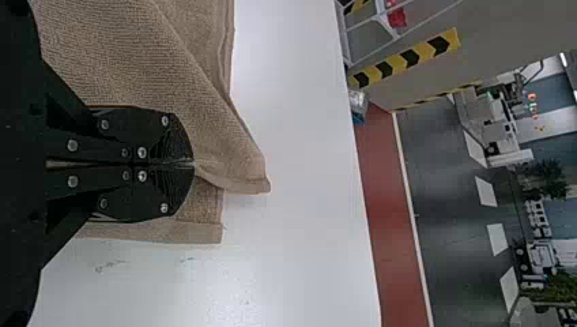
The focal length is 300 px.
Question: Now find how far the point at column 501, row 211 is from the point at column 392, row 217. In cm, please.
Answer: 635.5 centimeters

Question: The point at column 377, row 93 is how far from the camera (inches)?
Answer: 95.3 inches

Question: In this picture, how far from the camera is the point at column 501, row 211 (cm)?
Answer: 712.6 centimeters

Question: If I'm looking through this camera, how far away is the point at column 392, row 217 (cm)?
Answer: 245.6 centimeters

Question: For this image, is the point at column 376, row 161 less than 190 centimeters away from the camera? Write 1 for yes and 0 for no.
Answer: 0

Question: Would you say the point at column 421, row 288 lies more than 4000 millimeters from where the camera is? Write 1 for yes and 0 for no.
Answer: 0

